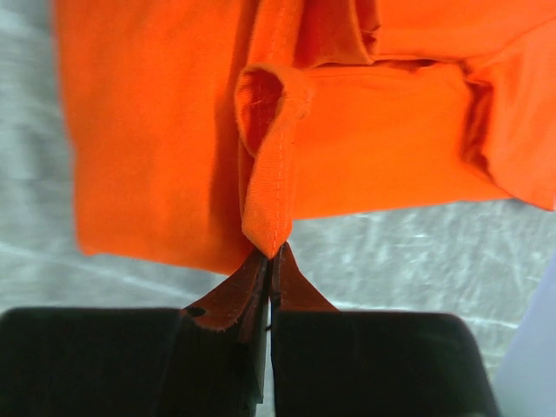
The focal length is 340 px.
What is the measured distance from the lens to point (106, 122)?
155 millimetres

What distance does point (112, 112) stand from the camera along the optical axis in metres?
0.154

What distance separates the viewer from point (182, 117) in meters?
0.163

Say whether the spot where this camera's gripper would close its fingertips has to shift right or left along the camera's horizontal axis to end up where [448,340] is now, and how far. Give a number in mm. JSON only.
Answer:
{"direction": "right", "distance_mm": 21}

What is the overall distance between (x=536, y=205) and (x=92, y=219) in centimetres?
35.2

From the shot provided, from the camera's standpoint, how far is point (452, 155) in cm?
25.2

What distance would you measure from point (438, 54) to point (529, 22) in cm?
8.0

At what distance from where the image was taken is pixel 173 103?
0.527ft

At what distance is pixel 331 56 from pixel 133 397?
0.174 metres

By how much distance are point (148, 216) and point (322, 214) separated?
0.381ft

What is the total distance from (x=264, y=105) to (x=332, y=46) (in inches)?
1.77

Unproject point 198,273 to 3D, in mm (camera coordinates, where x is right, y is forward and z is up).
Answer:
(-57, 225, -44)

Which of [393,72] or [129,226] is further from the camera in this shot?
[393,72]

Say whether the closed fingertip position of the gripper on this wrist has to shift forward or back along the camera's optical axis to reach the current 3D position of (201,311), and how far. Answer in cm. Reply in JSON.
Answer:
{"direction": "back", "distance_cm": 7.4}

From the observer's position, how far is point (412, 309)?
33.2 centimetres

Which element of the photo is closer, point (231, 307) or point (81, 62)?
point (231, 307)

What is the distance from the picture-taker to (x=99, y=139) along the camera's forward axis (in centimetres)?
15.6

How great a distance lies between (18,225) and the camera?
0.174 m

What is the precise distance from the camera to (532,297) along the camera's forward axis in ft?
1.352

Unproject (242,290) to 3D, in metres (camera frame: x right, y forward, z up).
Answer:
(-0.011, 0.090, -0.022)

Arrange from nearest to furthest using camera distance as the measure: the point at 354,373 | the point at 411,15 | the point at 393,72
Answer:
the point at 354,373
the point at 411,15
the point at 393,72

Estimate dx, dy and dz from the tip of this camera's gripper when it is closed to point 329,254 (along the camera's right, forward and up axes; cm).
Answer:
(4.0, 11.3, -1.8)

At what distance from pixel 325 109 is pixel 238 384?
17.3 centimetres

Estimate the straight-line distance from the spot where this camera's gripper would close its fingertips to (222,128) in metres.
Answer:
0.067

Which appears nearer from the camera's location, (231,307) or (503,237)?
(231,307)

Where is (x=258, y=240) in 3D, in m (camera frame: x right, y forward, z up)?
(-0.010, 0.134, -0.013)

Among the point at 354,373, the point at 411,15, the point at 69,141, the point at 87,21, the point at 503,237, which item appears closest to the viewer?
the point at 354,373
